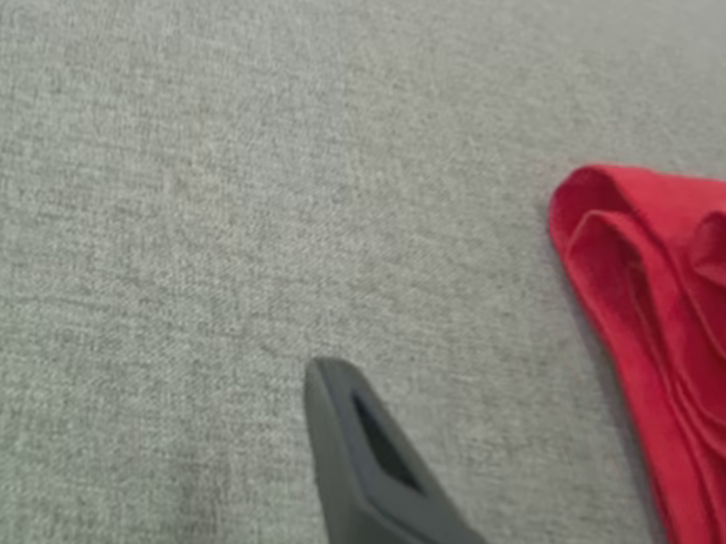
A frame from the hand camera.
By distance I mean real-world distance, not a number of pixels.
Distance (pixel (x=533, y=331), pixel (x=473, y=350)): 0.017 m
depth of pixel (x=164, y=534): 0.121 m
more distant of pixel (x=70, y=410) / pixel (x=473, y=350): pixel (x=473, y=350)
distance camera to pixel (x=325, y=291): 0.165 m
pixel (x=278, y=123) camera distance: 0.191 m
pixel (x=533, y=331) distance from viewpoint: 0.184 m
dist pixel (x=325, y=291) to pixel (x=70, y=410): 0.058 m
